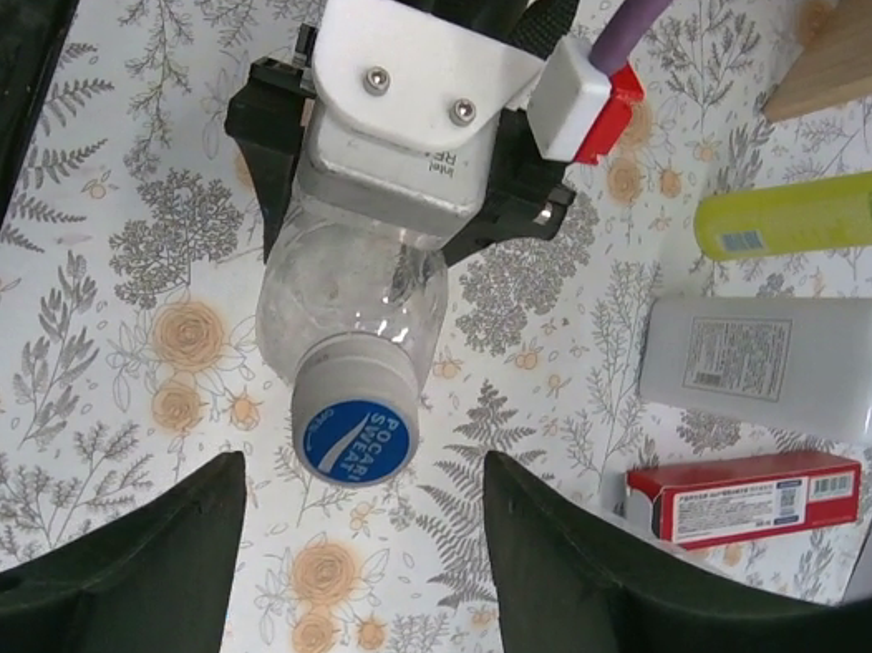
To close the sideways distance to the white bottle at [808, 367], should the arm shift right or left as seen by the wrist camera? -> right
On a round trip from its current spot to the white bottle at [808, 367] and back, does the gripper's return leg head left in the camera view? -> yes
What sign is the red box at [697, 504]'s horizontal offset from centre if leftward counts as positive, positive or negative? -> negative
